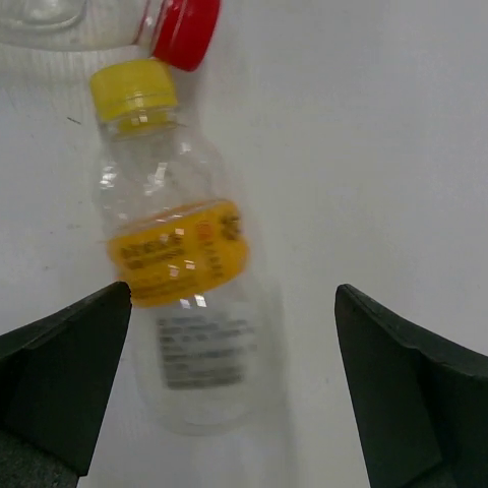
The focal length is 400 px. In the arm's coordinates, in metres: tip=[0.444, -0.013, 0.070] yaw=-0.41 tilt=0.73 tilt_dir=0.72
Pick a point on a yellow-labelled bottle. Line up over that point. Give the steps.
Yellow-labelled bottle: at (177, 254)
Going straight down, the gripper lands at: (228, 290)
Offset right in the image ≈ -0.019 m
Offset up in the image ≈ 0.016 m
Image right, in the arm's axes = (cos(yaw), sin(yaw)) = (cos(-0.41), sin(-0.41)) = (0.917, -0.399)
Image up, in the arm's axes = (-sin(yaw), cos(yaw)) = (0.399, 0.917)
Move = offset right × image right + offset up × image up = -0.019 × (0.917, -0.399) + 0.016 × (0.399, 0.917) = (-0.011, 0.022) m
New position = tip + move = (0.444, -0.013) + (-0.011, 0.022) = (0.433, 0.009) m
Distance to move = √((-0.011)² + 0.022²) = 0.025 m
Lined up to begin with (within 0.02 m)? 0.025 ≥ 0.02, so no
